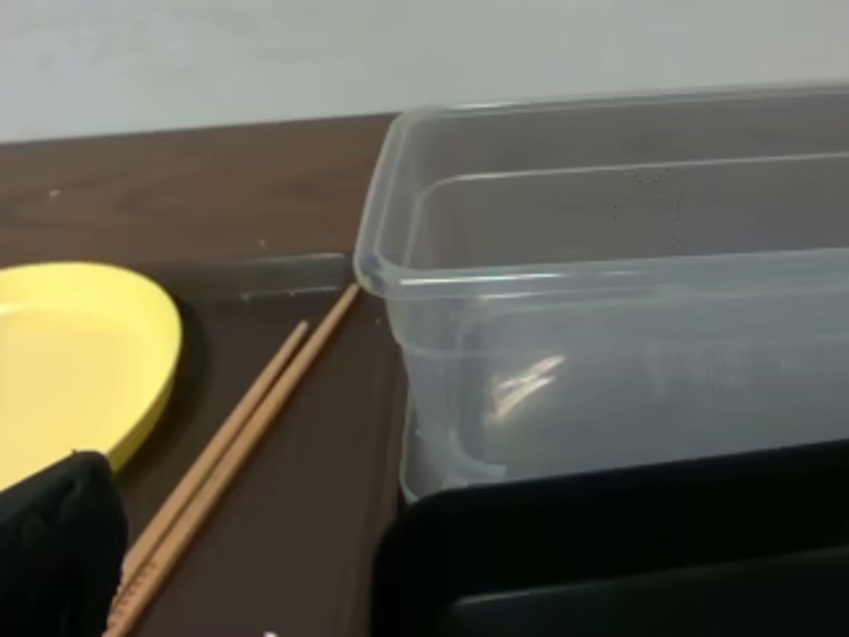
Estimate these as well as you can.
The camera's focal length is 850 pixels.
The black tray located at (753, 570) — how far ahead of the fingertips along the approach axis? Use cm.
Around 12.4 cm to go.
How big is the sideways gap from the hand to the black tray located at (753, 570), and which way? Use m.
That's 0.072 m to the right.
